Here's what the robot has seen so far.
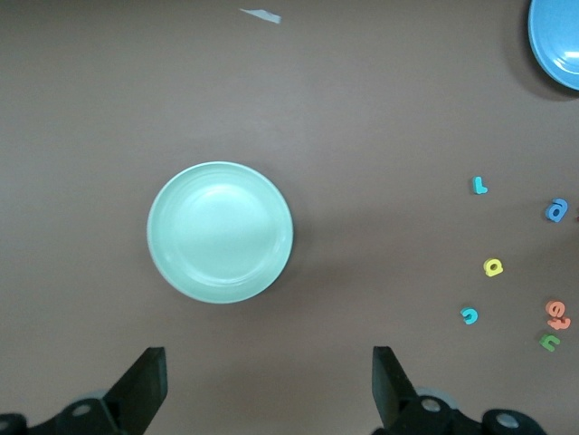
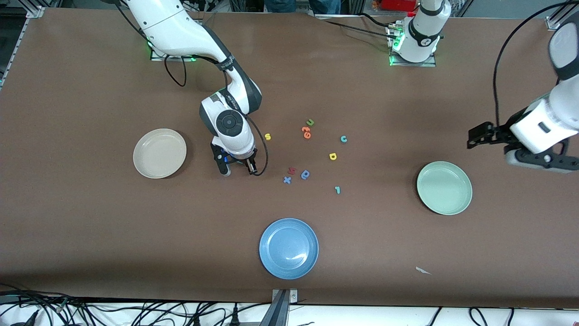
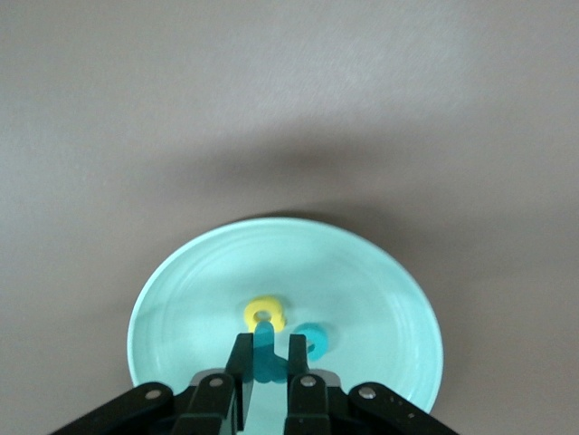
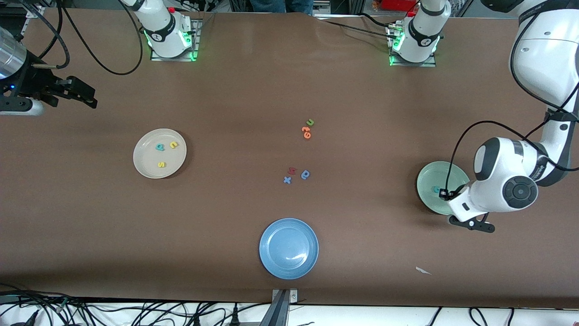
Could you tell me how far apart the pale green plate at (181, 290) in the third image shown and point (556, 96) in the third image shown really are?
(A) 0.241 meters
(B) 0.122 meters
(A) 0.241 meters
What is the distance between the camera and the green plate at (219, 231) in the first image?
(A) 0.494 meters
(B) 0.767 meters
(A) 0.494 meters
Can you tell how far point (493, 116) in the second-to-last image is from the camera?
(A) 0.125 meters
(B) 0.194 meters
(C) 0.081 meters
(B) 0.194 meters
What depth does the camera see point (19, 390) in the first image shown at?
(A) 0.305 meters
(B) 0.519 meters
(B) 0.519 meters
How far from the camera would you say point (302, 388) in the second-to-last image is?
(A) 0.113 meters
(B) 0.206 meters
(A) 0.113 meters
